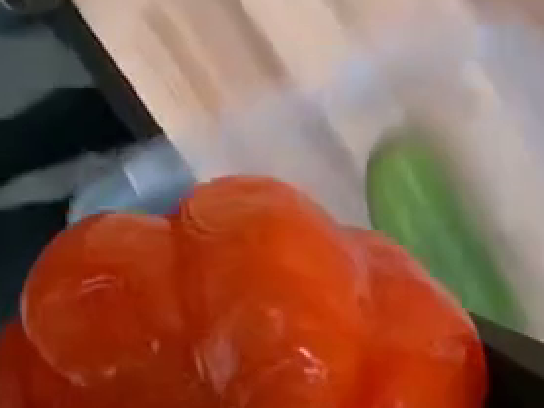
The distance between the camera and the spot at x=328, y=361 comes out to 75mm.
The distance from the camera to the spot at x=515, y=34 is 304mm.
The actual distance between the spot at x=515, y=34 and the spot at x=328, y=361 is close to 266mm.
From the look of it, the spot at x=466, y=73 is 318mm from the camera.
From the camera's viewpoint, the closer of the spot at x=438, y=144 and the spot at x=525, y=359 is the spot at x=525, y=359.
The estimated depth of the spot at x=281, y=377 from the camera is 72mm.
